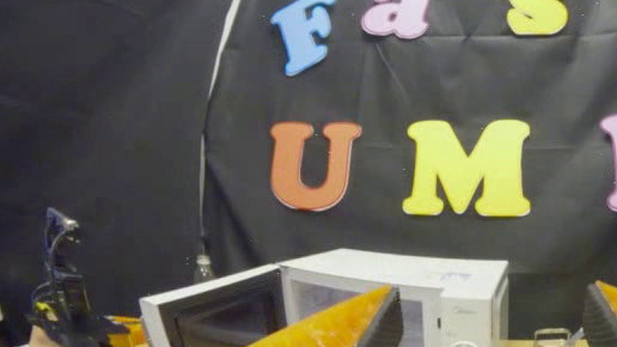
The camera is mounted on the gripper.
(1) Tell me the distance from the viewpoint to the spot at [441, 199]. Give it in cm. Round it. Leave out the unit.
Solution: 103
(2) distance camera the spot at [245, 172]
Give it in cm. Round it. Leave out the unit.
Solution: 136
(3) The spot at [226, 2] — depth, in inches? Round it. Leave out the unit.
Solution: 60
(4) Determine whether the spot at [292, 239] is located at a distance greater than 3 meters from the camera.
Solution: no
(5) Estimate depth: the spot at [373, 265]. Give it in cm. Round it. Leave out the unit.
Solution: 77
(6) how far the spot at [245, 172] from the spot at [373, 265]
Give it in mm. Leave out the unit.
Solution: 716
